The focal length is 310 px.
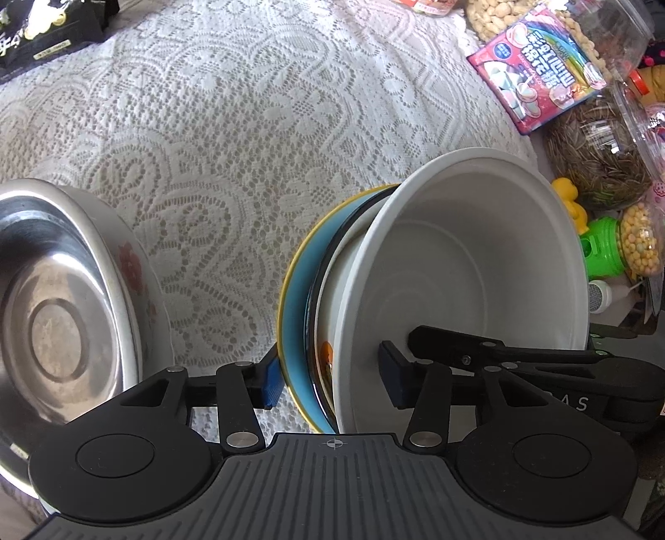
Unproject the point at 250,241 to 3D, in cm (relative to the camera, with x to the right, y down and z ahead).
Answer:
(-5.5, -2.2, 20.2)

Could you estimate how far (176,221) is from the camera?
0.19 m

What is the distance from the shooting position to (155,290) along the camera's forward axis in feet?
0.51

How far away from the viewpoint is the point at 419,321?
6.20 inches

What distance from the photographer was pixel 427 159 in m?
0.25

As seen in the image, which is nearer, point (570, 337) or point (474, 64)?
point (570, 337)

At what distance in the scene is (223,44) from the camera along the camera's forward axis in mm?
213

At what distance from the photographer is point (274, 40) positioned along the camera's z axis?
226mm

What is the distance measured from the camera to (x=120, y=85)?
18.3cm

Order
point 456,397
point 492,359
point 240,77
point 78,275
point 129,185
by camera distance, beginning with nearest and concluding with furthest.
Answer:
point 456,397, point 492,359, point 78,275, point 129,185, point 240,77

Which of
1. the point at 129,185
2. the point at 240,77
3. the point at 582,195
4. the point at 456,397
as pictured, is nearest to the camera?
the point at 456,397

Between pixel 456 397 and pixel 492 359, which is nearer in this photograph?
pixel 456 397

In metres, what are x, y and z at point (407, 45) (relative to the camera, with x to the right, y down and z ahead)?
(0.082, -0.253, 0.268)

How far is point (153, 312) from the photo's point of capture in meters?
0.15

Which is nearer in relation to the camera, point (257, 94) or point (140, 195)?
point (140, 195)

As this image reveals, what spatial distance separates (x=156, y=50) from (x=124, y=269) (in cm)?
22.0

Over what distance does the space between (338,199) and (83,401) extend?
0.778ft

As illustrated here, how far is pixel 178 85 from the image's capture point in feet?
0.65

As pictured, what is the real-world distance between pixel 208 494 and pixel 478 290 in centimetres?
16.2

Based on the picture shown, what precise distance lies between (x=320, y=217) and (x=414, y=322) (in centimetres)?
10.2

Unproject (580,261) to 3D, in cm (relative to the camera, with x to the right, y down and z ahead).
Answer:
(12.1, -0.6, 11.7)

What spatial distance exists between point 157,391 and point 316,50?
0.960 feet

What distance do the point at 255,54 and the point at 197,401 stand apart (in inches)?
10.68
